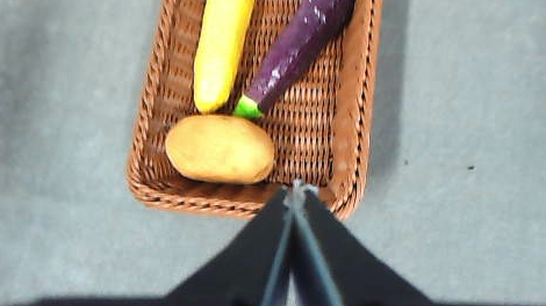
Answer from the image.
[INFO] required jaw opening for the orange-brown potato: 2.1 in.
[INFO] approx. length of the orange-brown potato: 3.5 in.
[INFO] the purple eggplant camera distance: 17.6 in.
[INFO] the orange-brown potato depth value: 16.0 in.
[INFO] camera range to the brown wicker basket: 16.8 in.
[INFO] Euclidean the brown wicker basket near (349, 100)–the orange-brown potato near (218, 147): 4.4 in.
